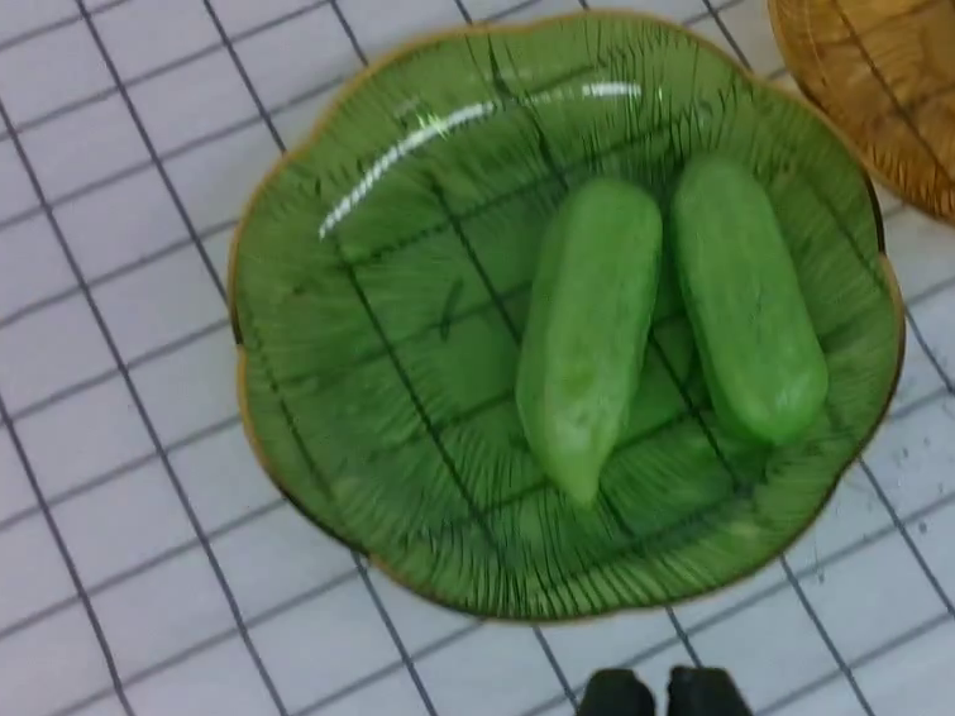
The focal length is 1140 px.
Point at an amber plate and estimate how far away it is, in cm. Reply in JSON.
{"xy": [883, 55], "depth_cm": 49.8}
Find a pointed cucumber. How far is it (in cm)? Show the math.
Position in the image: (597, 273)
Endpoints: (556, 484), (616, 180)
Span in the image = √((616 - 556)² + (484 - 180)²) = 310 px
Real span ≈ 11.9 cm
Distance from the camera = focal length · real span / span in the image = 1140 · 11.9 / 310 = 43.8 cm
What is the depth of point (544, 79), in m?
0.455
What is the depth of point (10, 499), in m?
0.437
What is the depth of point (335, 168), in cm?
43.9
